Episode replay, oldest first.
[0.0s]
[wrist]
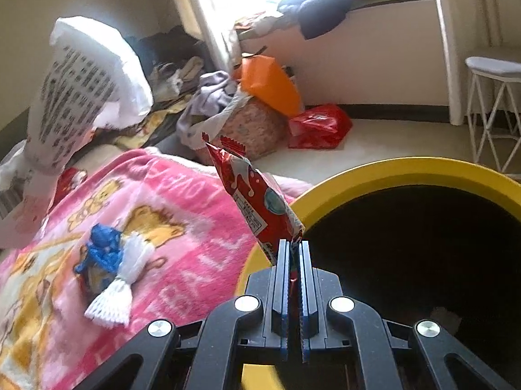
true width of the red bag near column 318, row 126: 348 mm.
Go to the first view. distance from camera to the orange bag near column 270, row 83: 1457 mm.
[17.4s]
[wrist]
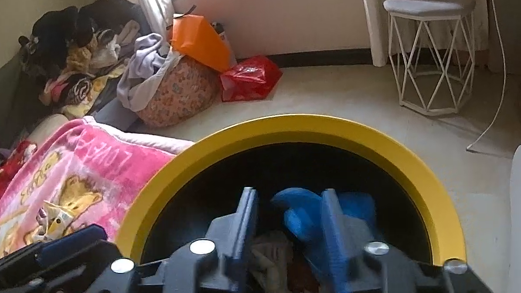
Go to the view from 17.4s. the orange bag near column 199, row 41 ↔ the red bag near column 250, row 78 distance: 366 mm.
